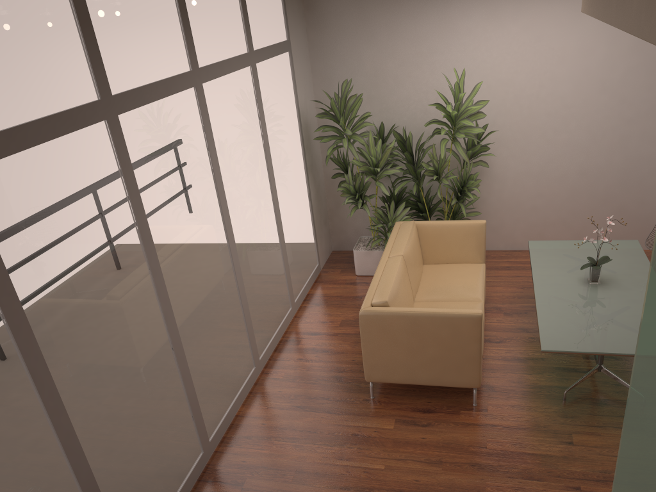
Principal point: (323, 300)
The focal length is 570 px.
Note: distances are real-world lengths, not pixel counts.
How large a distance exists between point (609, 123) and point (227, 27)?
385 centimetres

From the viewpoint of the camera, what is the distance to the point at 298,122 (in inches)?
227

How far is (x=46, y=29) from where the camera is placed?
2.49 metres

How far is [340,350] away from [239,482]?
166 cm

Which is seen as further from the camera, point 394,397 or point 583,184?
point 583,184

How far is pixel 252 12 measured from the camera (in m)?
4.61

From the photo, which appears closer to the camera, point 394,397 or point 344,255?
point 394,397

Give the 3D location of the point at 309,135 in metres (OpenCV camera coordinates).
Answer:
(-0.15, -1.79, 6.13)

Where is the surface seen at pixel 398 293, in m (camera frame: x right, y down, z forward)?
(0.57, -0.05, 4.30)

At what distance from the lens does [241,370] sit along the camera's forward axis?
14.9 feet

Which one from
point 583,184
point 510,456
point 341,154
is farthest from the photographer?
point 341,154

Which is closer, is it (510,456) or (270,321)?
(510,456)

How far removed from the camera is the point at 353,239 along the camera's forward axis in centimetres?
698

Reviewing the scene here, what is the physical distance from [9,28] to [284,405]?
3.09 m

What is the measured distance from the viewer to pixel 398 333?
4083 millimetres

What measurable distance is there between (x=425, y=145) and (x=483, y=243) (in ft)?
4.87

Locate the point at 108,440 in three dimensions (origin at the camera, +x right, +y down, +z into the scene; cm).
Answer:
(-113, 73, 296)

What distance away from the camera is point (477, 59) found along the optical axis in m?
5.66

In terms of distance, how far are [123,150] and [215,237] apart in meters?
1.14

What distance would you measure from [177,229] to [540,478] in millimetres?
2772

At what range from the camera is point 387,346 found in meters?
4.16

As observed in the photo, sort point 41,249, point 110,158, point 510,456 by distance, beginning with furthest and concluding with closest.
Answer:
point 510,456, point 110,158, point 41,249

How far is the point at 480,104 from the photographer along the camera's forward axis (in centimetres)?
527
